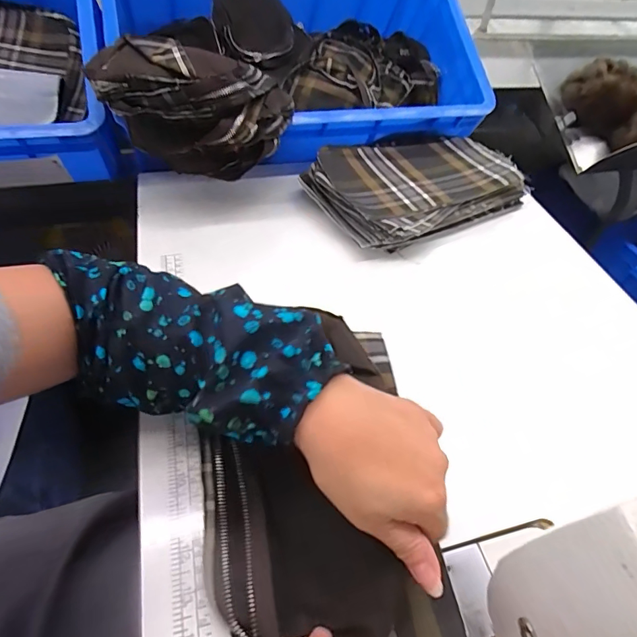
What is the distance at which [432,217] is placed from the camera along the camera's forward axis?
50.3 cm

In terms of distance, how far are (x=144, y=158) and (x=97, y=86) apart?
12.1 centimetres

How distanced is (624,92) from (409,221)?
685 millimetres

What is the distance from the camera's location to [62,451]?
0.88m

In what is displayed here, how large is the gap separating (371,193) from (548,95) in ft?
2.21

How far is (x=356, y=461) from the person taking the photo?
25.0 cm

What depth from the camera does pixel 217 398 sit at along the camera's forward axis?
0.24 meters

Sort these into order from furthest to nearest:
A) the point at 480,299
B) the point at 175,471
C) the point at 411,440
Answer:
the point at 480,299 > the point at 175,471 > the point at 411,440

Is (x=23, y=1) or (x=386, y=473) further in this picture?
(x=23, y=1)

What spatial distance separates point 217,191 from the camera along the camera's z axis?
559 millimetres

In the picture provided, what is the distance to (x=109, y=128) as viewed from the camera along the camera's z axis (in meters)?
0.49

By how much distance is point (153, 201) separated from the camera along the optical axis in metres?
0.53

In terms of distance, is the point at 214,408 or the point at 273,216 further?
the point at 273,216

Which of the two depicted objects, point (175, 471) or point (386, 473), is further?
point (175, 471)

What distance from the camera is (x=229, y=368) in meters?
0.25

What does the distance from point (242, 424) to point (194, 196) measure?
1.262 feet

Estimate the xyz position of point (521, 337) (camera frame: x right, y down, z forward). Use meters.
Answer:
(0.294, 0.028, 0.615)

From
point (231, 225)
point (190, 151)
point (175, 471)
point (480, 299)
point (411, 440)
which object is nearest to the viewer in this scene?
point (411, 440)

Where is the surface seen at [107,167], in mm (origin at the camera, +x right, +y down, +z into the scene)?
(-276, -197, 556)

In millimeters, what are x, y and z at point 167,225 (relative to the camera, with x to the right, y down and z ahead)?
(-180, -110, 506)

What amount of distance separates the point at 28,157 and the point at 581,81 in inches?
39.94

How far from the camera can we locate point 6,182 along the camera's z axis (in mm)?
521

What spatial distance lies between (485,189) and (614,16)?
84.0cm
